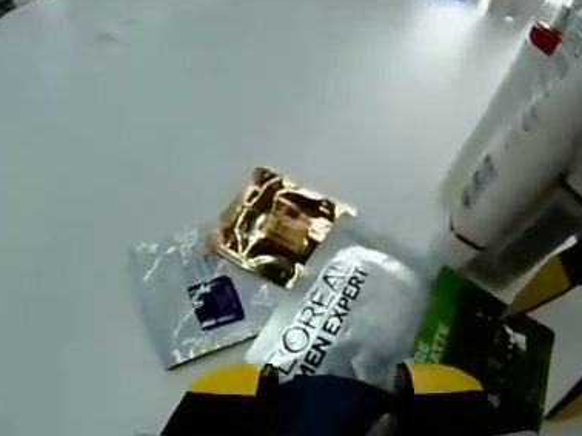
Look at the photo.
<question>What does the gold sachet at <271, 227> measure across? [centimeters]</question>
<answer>5.2 cm.</answer>
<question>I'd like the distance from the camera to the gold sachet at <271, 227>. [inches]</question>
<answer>6.6 in.</answer>
